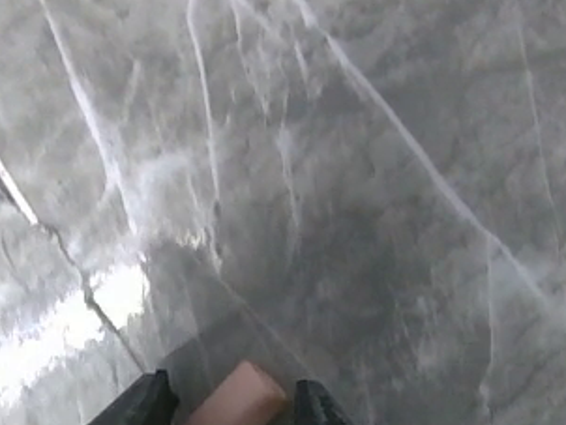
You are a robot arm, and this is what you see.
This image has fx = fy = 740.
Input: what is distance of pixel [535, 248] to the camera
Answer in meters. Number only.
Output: 0.151
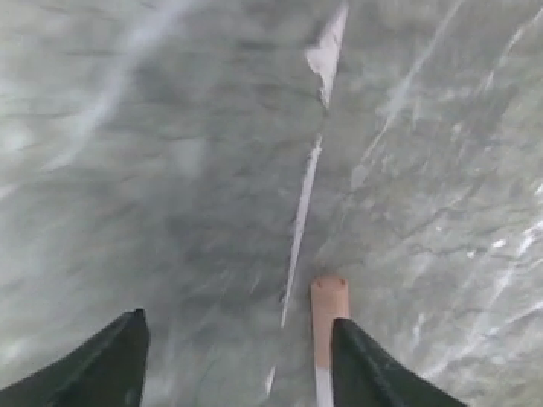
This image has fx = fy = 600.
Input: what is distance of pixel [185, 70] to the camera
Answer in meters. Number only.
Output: 0.163
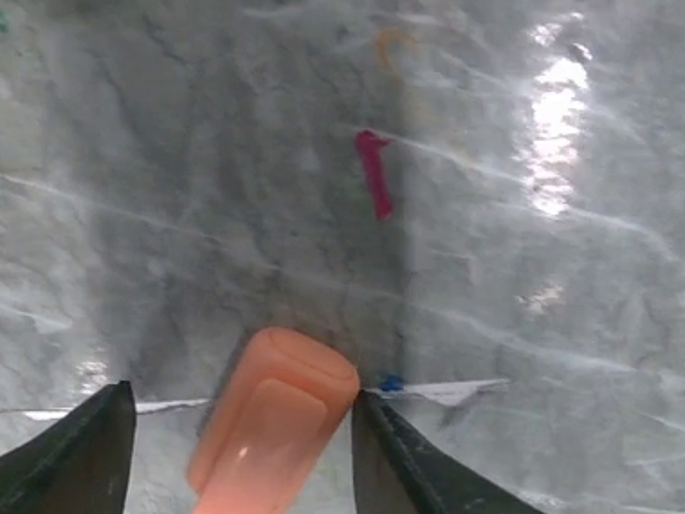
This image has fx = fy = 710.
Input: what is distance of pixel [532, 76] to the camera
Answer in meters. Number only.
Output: 0.125
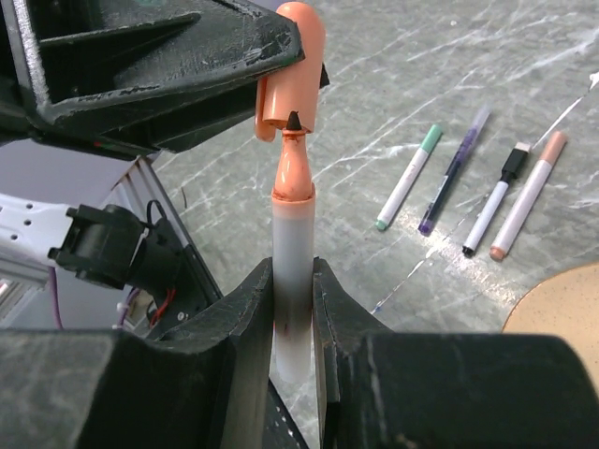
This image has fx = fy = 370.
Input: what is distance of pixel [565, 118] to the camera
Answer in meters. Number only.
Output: 0.324
